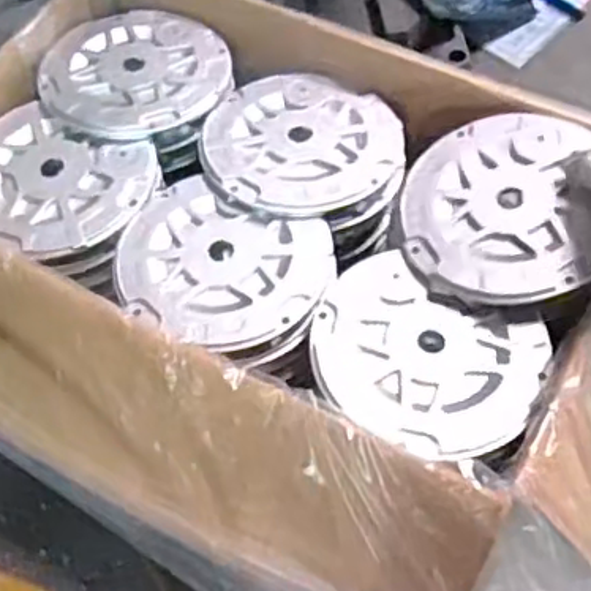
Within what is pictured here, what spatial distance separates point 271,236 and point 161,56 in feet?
0.584

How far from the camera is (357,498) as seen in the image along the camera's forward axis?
0.482 metres

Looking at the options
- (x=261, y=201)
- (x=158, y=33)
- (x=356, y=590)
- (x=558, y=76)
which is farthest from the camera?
(x=558, y=76)

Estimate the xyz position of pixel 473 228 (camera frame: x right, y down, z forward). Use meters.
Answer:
(0.109, -0.041, 0.546)

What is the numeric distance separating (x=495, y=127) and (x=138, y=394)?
0.284 m

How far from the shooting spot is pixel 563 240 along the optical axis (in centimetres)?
52.4

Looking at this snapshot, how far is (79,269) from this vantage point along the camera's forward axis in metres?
0.581

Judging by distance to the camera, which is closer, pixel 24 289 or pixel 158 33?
pixel 24 289

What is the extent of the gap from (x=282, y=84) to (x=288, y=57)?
25 millimetres

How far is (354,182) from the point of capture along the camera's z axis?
0.586 m

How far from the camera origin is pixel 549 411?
1.574 feet

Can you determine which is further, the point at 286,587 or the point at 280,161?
the point at 280,161

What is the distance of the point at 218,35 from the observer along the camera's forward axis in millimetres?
666

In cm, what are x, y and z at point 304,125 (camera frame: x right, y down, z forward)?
(0.6, -11.8, 61.5)

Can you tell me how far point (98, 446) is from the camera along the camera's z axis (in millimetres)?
546

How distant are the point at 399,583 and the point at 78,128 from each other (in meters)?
0.363

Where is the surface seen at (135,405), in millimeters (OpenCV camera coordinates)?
(-94, 64, 525)

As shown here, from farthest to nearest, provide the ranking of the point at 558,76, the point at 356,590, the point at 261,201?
the point at 558,76 → the point at 261,201 → the point at 356,590

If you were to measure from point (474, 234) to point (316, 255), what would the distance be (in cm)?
9.9

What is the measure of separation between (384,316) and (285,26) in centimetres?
24.5

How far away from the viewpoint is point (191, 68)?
640mm

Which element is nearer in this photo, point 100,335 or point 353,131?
point 100,335

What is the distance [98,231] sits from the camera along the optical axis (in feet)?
1.911
